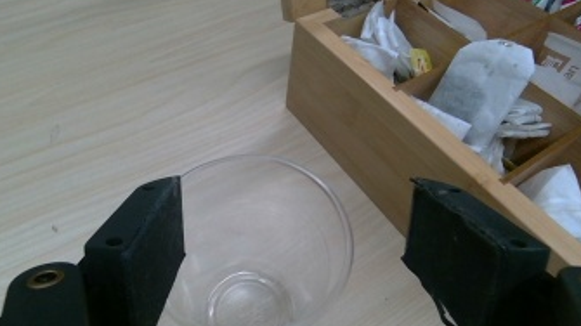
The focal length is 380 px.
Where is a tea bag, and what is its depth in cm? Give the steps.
Location: (483, 82)
Endpoints: (449, 65), (512, 105)
Size in the image = sqrt((512 - 449)^2 + (105 - 65)^2) = 75 px
True size ≈ 3.8 cm
Depth = focal length * true size / size in the image = 380 * 3.8 / 75 = 19.3 cm
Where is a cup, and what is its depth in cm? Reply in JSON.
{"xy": [264, 273], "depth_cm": 21.9}
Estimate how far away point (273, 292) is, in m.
0.21
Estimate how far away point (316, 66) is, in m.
0.23
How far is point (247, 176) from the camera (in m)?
0.15
